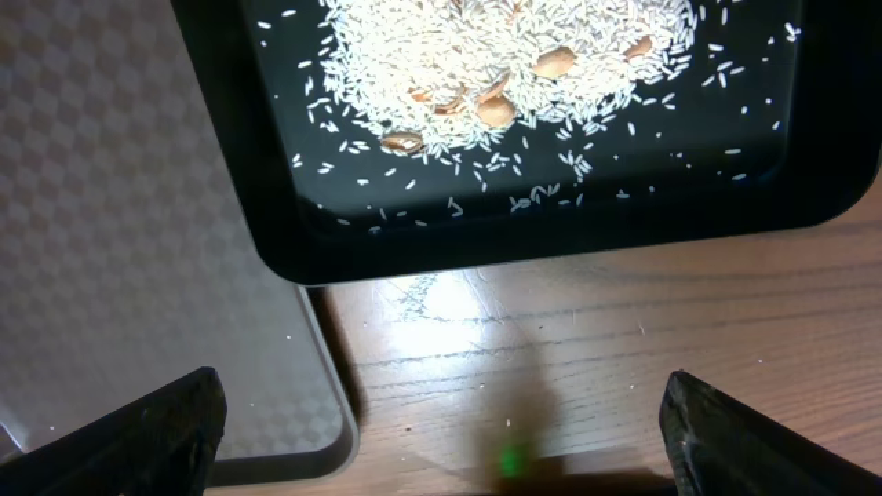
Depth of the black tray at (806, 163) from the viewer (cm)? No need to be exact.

21

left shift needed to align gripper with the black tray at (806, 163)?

no

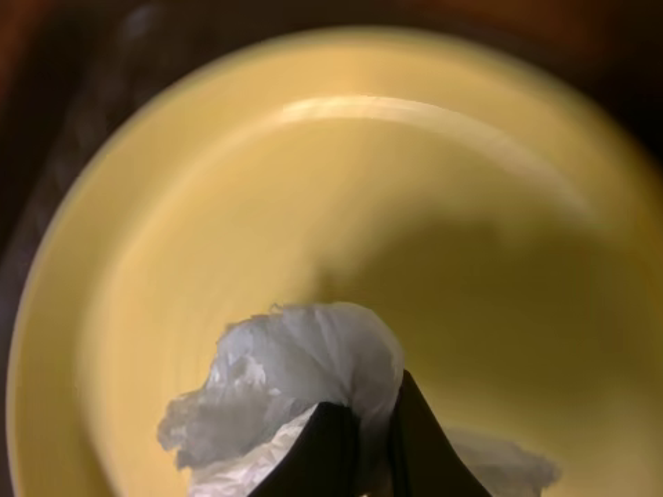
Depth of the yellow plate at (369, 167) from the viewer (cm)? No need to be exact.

12

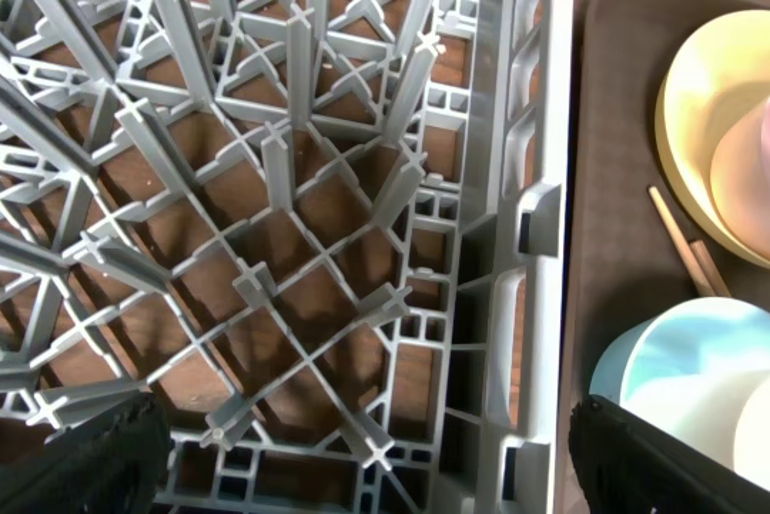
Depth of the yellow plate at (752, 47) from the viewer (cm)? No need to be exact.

31

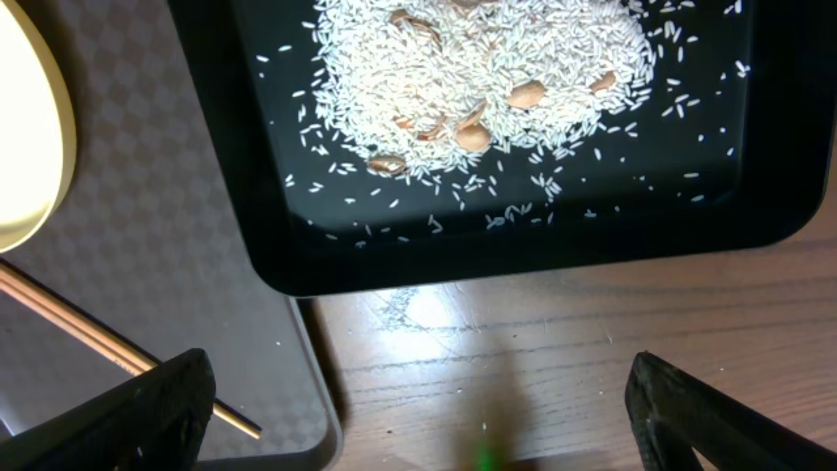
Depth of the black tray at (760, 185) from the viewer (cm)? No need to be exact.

21

